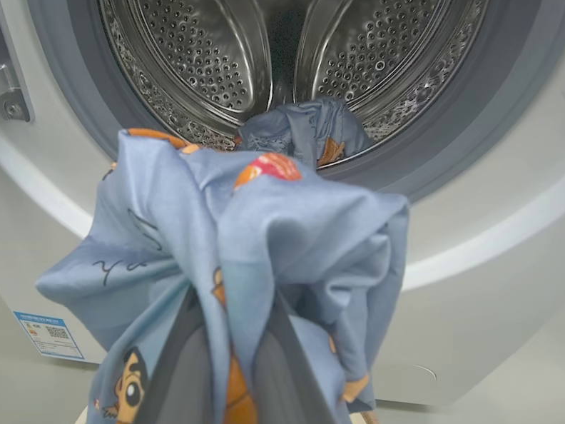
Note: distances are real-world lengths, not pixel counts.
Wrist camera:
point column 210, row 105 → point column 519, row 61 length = 481 mm
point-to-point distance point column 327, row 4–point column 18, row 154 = 459 mm
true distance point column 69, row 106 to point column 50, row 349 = 340 mm
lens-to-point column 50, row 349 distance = 408 mm
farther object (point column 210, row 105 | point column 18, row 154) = point column 210, row 105
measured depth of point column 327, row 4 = 521 mm
